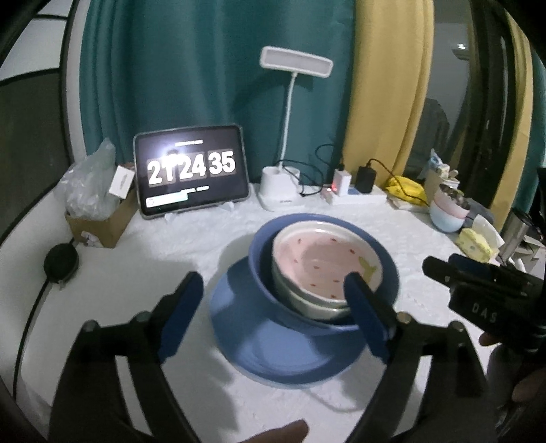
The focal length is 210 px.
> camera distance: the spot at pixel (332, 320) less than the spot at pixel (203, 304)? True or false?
True
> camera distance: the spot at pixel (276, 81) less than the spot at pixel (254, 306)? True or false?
False
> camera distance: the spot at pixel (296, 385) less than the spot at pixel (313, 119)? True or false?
True
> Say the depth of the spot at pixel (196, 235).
0.37 metres
